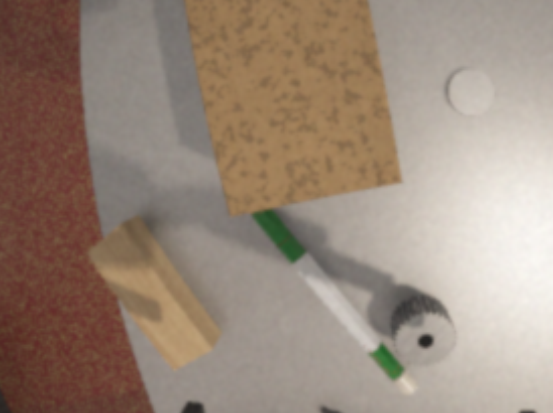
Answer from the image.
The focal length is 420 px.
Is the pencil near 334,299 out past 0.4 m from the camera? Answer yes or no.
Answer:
No.
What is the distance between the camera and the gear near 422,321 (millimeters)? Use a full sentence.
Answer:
The z-distance from the camera to the gear near 422,321 is 157 mm.
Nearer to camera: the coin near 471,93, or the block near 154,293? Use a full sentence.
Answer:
Between the coin near 471,93 and the block near 154,293, the one more in the foreground is the coin.
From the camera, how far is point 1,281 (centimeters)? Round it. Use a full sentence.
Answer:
The estimated depth of point 1,281 from the camera is 126 cm.
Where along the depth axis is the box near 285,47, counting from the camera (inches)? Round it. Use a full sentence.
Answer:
In this image, the depth of the box near 285,47 is roughly 4 in.
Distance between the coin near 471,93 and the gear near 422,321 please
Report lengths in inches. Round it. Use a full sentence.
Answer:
A straight line from the coin near 471,93 to the gear near 422,321 would be 4 in long.
